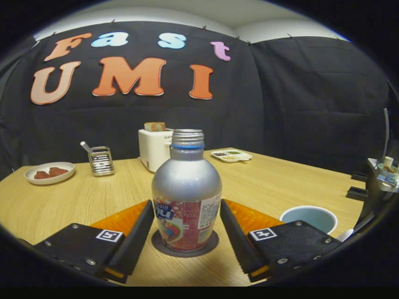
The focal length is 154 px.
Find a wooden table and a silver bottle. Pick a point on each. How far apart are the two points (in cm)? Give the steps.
Wooden table: pixel (75, 199), depth: about 26.0 cm
Silver bottle: pixel (186, 194), depth: about 11.6 cm
Difference in the image plane: about 24.8 cm
Depth difference = 26.0 - 11.6 = 14.4 cm
Distance = sqrt(difference in the image plane^2 + depth difference^2) = sqrt(24.8^2 + 14.4^2) = 28.7 cm
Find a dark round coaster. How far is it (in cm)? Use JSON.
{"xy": [211, 244], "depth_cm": 16.1}
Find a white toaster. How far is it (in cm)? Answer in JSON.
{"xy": [153, 148], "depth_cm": 46.1}
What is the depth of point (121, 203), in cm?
27.1
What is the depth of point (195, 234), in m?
0.131
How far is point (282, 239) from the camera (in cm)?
6.2
